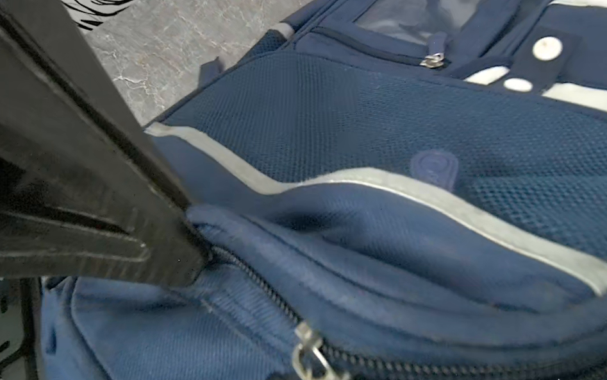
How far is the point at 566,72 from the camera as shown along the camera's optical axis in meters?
0.253

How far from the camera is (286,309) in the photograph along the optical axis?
98mm

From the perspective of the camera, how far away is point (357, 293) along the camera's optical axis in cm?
9.0

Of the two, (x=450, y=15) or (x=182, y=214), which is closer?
(x=182, y=214)

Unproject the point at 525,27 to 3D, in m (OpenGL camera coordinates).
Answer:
(0.152, 0.104, -0.284)

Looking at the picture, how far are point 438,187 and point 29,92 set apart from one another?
101 millimetres

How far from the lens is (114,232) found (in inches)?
4.62

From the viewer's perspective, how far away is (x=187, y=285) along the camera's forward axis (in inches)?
4.75

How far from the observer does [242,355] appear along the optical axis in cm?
10.7

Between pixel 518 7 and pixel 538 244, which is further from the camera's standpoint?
pixel 518 7

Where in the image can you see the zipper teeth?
[500, 373]

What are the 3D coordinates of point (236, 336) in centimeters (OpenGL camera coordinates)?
(-1.7, -3.3, -11.0)

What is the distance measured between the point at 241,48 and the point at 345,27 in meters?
0.151

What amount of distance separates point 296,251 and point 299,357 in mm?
21

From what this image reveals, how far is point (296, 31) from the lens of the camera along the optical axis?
0.356m

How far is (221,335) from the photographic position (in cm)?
11.2

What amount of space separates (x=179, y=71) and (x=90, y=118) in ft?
1.260

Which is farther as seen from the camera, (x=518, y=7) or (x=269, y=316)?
(x=518, y=7)
